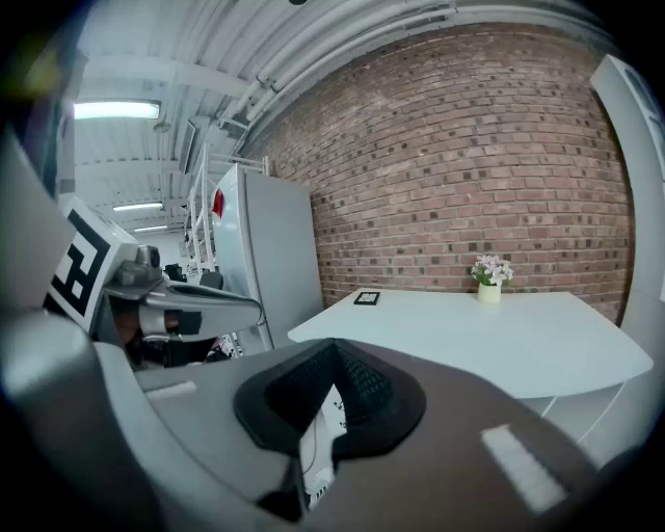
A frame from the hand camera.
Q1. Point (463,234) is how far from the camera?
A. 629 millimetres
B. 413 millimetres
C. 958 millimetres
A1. A. 629 millimetres

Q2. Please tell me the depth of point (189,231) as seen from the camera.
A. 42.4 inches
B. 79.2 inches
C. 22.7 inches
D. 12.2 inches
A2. B. 79.2 inches

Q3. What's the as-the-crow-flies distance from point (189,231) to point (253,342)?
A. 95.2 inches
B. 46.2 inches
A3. A. 95.2 inches

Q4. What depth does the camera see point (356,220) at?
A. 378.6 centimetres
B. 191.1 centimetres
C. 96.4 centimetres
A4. C. 96.4 centimetres

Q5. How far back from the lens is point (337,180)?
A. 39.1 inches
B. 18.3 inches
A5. A. 39.1 inches

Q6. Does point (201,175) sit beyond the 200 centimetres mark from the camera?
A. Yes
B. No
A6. B. No

